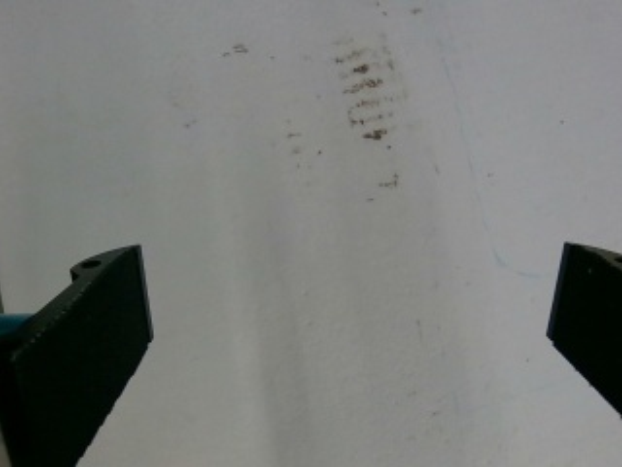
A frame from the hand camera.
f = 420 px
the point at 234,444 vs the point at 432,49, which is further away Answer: The point at 432,49.
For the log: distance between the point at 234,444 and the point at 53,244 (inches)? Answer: 6.2in.
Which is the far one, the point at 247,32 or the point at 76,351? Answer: The point at 247,32.
